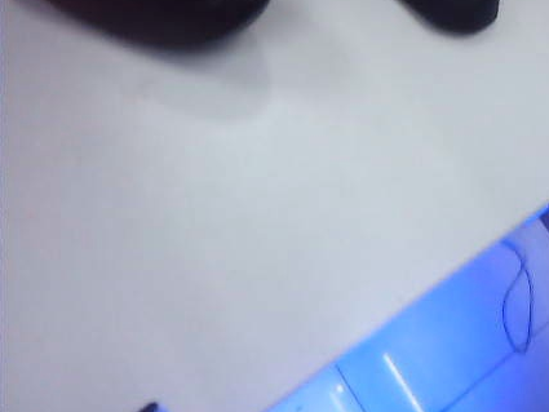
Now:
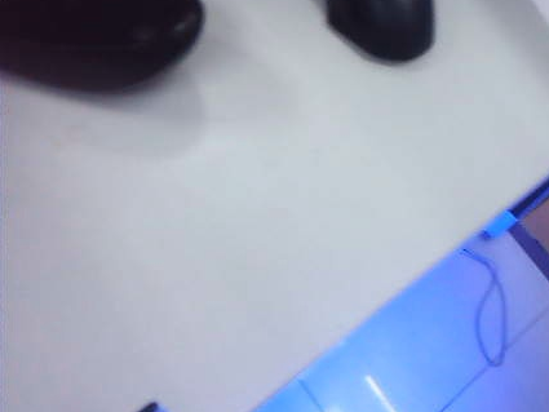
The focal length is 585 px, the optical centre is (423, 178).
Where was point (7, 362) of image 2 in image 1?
[72, 310]
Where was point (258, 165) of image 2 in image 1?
[320, 132]
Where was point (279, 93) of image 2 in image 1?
[342, 60]
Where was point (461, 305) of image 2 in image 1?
[488, 291]
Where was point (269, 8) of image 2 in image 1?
out of view
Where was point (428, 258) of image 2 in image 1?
[484, 235]
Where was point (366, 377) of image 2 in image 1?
[386, 360]
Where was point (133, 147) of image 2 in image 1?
[199, 106]
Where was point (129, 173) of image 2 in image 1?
[195, 131]
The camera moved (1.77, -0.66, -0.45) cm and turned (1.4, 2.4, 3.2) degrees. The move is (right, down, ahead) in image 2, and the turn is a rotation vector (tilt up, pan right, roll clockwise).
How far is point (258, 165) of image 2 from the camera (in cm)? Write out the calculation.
Match in image 1: (320, 132)
Lens distortion: small
Corrected for the turn = (320, 132) rotated by (-1.4, -2.4, -3.2) degrees = (293, 153)
Shift in x = 293 − 258 = 35 px
Pixels from centre = 293 − 423 = -130 px
Depth = (focal length × move right − pixels from centre × move ahead) / shift = (585 × 1.77 − (-130) × (-0.45)) / 35 = (1035.45 − 58.5) / 35 = 976.95 / 35 = 27.9 cm
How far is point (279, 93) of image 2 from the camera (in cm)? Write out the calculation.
Match in image 1: (342, 60)
Lens distortion: small
Corrected for the turn = (342, 60) rotated by (-1.4, -2.4, -3.2) degrees = (311, 79)
Shift in x = 311 − 279 = 32 px
Pixels from centre = 311 − 423 = -112 px
Depth = (focal length × move right − pixels from centre × move ahead) / shift = (585 × 1.77 − (-112) × (-0.45)) / 32 = (1035.45 − 50.4) / 32 = 985.05 / 32 = 30.8 cm
